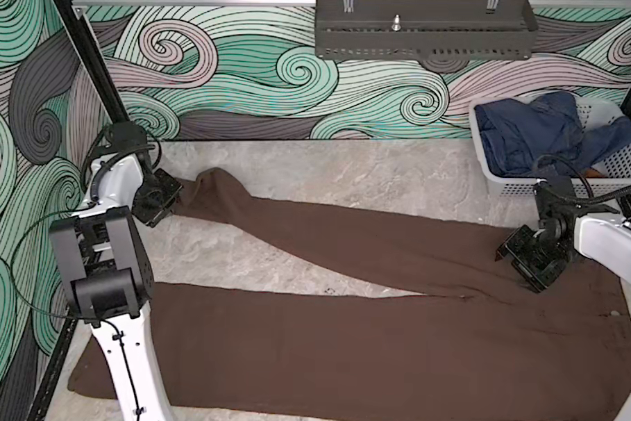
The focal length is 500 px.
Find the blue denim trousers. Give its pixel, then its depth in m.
(541, 135), 1.148 m
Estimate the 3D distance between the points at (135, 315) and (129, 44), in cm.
68.1
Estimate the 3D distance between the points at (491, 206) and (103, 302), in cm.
80.3
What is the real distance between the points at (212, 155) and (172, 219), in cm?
21.0
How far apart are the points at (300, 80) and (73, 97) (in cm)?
47.9
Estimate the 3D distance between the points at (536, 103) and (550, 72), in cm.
8.0
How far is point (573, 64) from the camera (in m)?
1.146
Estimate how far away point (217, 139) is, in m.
1.269
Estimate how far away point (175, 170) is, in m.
1.197
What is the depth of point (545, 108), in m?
1.183
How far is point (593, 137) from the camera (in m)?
1.176
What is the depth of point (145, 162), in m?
0.824
